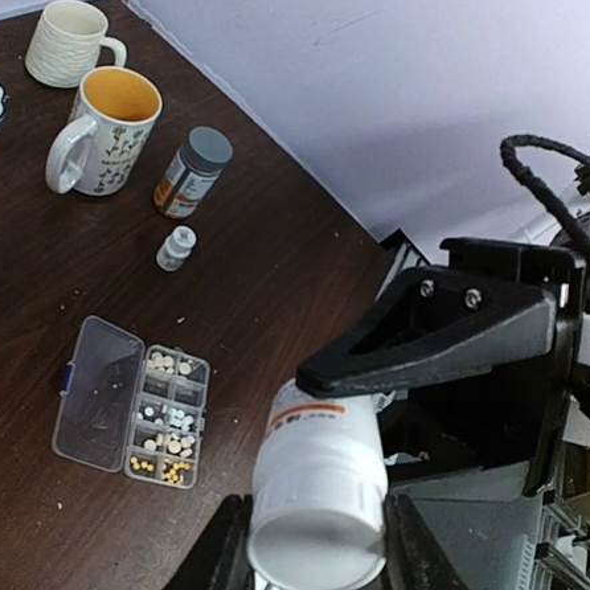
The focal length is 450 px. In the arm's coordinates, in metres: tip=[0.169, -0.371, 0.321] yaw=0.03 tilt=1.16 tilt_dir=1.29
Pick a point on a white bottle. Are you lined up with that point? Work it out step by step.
White bottle: at (320, 472)
Going straight down, the gripper lands at: (315, 518)
Offset right in the picture ≈ -0.008 m
Offset up in the picture ≈ 0.008 m
Picture right, in the arm's axes = (cos(yaw), sin(yaw)) = (cos(0.03), sin(0.03)) = (1.000, 0.030)
Picture up, in the arm's axes = (-sin(yaw), cos(yaw)) = (-0.030, 1.000)
Move = offset right × picture right + offset up × picture up = -0.008 × (1.000, 0.030) + 0.008 × (-0.030, 1.000) = (-0.008, 0.008) m
New position = tip + move = (0.169, -0.371) + (-0.008, 0.008) = (0.161, -0.363) m
Length of the move = √((-0.008)² + 0.008²) = 0.011 m
Lined up (within 0.02 m)? 0.011 < 0.02, so yes
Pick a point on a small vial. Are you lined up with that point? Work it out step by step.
Small vial: at (176, 248)
Going straight down, the gripper lands at: (315, 518)
Offset right in the picture ≈ 0.011 m (measured parallel to the ground, though from here the point appears left of the landing spot)
Offset up in the picture ≈ 0.279 m
Picture right, in the arm's axes = (cos(yaw), sin(yaw)) = (cos(0.03), sin(0.03)) = (1.000, 0.030)
Picture up, in the arm's axes = (-sin(yaw), cos(yaw)) = (-0.030, 1.000)
Move = offset right × picture right + offset up × picture up = 0.011 × (1.000, 0.030) + 0.279 × (-0.030, 1.000) = (0.003, 0.279) m
New position = tip + move = (0.169, -0.371) + (0.003, 0.279) = (0.172, -0.092) m
Length of the move = √(0.003² + 0.279²) = 0.279 m
Lined up (within 0.02 m)? 0.279 ≥ 0.02, so no
